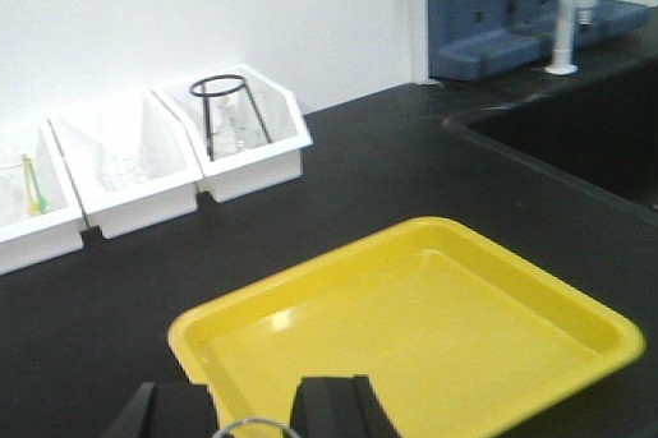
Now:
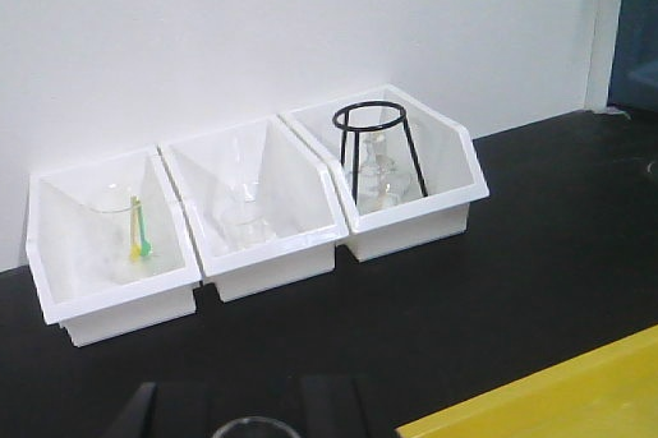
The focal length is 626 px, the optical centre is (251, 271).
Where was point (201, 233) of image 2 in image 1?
[80, 179]
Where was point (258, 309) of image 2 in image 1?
[134, 242]
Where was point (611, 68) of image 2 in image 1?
[426, 47]
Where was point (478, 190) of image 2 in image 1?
[303, 140]
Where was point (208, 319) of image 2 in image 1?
[94, 254]
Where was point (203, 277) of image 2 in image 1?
[84, 215]
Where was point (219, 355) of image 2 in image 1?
[99, 275]
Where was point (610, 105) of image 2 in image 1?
[430, 77]
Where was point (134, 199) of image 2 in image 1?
[24, 157]
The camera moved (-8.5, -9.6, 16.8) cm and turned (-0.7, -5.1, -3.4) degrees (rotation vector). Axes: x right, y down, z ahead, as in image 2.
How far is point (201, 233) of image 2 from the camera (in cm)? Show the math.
Match in image 1: (80, 179)
Lens distortion: small
Without the rotation = (80, 179) rotated by (0.7, 5.1, 3.4) degrees = (144, 165)
Disparity in y = 165 - 233 = -68 px
Pixels from centre = 165 - 271 = -106 px
Depth = (focal length * move down - pixels from centre * move ahead) / disparity = (626 * (-9.6) - (-106) * 16.8) / (-68) = (-6009.6 - (-1780.8)) / (-68) = -4228.8 / (-68) = 62.2 cm
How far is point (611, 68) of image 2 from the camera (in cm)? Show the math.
Match in image 1: (426, 47)
Lens distortion: small
Without the rotation = (426, 47) rotated by (0.7, 5.1, 3.4) degrees = (503, 44)
Disparity in x = 503 - 611 = -108 px
Pixels from centre = 503 - 251 = 252 px
Depth = (focal length * move right - pixels from centre * move ahead) / disparity = (626 * (-8.5) - 252 * 16.8) / (-108) = (-5321 - 4233.6) / (-108) = -9554.6 / (-108) = 88.5 cm
